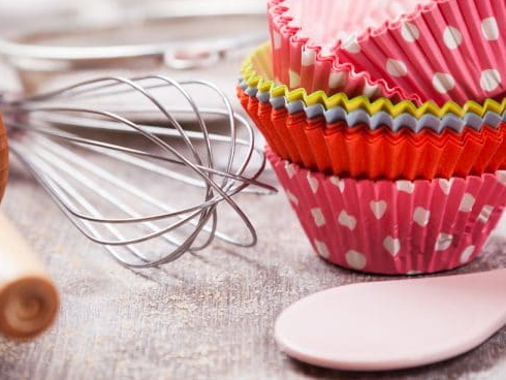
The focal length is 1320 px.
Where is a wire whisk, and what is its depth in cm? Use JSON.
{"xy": [155, 152], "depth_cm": 50.6}
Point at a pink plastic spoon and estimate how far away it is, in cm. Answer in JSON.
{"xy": [394, 321], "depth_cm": 35.7}
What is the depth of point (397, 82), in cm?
36.6
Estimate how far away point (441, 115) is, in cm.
36.2
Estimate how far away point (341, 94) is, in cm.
36.4
